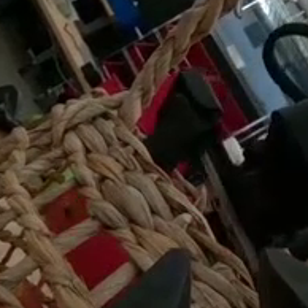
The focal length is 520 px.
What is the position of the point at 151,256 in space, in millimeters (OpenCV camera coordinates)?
(-1, 35, 174)

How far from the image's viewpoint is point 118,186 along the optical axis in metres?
0.189

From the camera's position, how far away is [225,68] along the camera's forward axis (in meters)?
3.527

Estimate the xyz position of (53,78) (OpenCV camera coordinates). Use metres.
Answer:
(-0.671, -0.502, 3.534)

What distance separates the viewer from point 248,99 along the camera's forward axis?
3.507 metres

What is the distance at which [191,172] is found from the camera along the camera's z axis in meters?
0.327

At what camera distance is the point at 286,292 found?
0.084 meters

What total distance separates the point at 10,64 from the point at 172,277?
11.736 feet

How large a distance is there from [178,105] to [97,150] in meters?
0.122

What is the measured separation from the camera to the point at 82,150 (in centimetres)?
20.0

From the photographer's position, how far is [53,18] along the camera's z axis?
2.173 meters

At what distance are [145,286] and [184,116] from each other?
23.1 centimetres

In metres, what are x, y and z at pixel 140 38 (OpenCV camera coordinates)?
(-0.087, -0.784, 3.587)

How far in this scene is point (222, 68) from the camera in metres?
3.529

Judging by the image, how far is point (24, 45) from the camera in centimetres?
367.1
